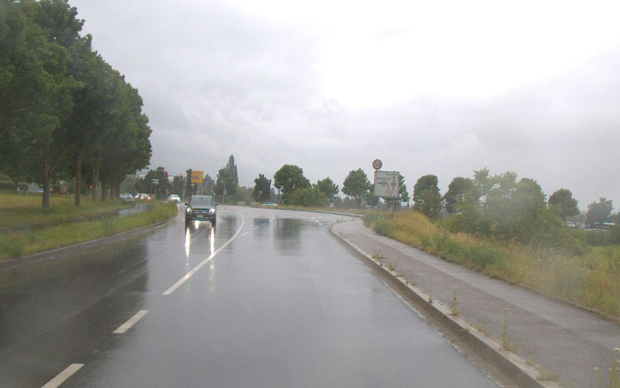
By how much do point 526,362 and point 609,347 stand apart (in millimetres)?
1147

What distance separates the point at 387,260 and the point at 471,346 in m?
7.19

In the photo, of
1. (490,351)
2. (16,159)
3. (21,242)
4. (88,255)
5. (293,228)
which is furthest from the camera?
(293,228)

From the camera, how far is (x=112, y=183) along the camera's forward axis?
246 ft

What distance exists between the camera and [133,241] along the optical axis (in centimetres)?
2667

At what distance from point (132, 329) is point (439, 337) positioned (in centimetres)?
366

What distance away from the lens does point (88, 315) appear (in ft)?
28.0

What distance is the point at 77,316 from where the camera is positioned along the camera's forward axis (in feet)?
27.8

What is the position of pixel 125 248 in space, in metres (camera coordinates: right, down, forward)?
(-7.36, 2.06, 25.46)

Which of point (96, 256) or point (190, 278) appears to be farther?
point (96, 256)

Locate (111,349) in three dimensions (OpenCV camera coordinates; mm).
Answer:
(-2047, 1523, 6599)

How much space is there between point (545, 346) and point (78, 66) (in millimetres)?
33637

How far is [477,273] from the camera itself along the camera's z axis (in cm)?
1307

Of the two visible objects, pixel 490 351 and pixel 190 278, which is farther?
pixel 190 278

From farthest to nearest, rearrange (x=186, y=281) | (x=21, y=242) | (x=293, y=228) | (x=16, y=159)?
(x=293, y=228)
(x=16, y=159)
(x=21, y=242)
(x=186, y=281)

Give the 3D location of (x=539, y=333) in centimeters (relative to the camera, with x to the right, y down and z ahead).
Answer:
(252, 145, 707)

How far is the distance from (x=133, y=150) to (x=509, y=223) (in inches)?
1599

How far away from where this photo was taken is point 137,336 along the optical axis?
286 inches

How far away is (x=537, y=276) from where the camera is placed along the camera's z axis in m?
11.1

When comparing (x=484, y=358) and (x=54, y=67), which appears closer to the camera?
(x=484, y=358)

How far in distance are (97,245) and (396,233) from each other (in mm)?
11547

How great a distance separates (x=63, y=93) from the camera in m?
29.3

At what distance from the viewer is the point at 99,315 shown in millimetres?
8494
